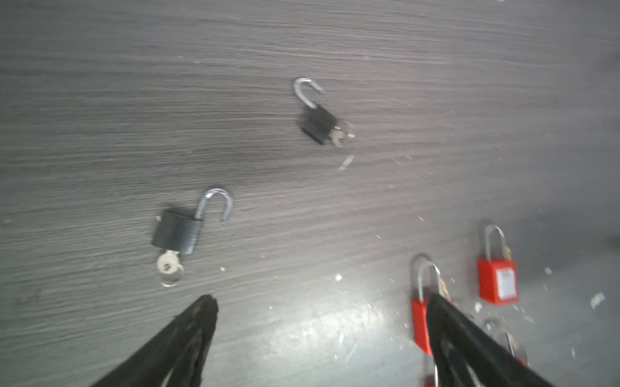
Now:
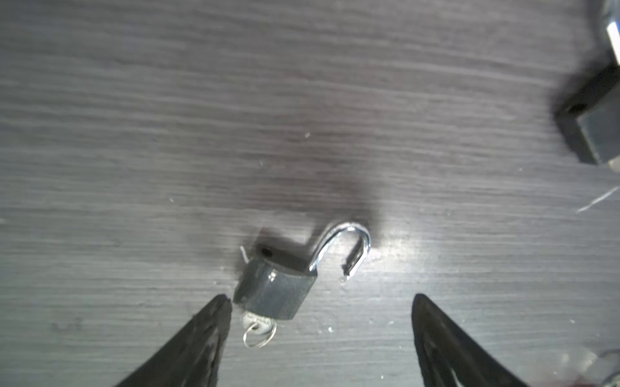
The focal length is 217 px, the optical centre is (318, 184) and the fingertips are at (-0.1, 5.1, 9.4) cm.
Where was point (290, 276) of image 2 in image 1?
[184, 220]
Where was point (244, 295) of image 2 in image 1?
[158, 237]
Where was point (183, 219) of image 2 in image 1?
[123, 204]
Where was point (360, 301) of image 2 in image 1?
[237, 243]
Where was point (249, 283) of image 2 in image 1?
[161, 228]
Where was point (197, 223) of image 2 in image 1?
[130, 205]
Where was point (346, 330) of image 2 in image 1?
[233, 268]
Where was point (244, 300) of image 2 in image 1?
[158, 239]
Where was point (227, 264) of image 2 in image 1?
[149, 229]
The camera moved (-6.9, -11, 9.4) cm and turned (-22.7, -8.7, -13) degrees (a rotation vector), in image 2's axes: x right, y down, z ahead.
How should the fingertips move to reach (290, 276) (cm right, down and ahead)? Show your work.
In image 1: (184, 220)
Lens distortion: small
Corrected for the turn = (184, 220) rotated by (22.7, 8.7, 13) degrees = (227, 107)
Disparity in y = 107 − 276 = -169 px
Pixels from centre = 107 − 184 = -77 px
Depth = (focal length × move down − pixels from centre × move ahead) ÷ disparity = (217 × (-11) − (-77) × 9.4) ÷ (-169) = (-2387 − (-723.8)) ÷ (-169) = -1663.2 ÷ (-169) = 9.8 cm
Right of the camera ≈ -1.3 cm
Down from the camera ≈ 3.9 cm
Offset = (right, down, depth) − fingertips = (-1.3, 3.9, 9.8) − (-0.1, 5.1, 9.4) = (-1.2, -1.2, 0.4) cm
If I closed now, would that point be between the fingertips? maybe
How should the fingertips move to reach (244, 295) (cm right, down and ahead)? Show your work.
In image 1: (158, 237)
Lens distortion: small
Corrected for the turn = (158, 237) rotated by (22.7, 8.7, 13) degrees = (205, 118)
Disparity in y = 118 − 295 = -177 px
Pixels from centre = 118 − 184 = -66 px
Depth = (focal length × move down − pixels from centre × move ahead) ÷ disparity = (217 × (-11) − (-66) × 9.4) ÷ (-177) = (-2387 − (-620.4)) ÷ (-177) = -1766.6 ÷ (-177) = 10.0 cm
Right of the camera ≈ -3.4 cm
Down from the camera ≈ 4.8 cm
Offset = (right, down, depth) − fingertips = (-3.4, 4.8, 10.0) − (-0.1, 5.1, 9.4) = (-3.3, -0.3, 0.6) cm
If I closed now, would that point be between the fingertips? maybe
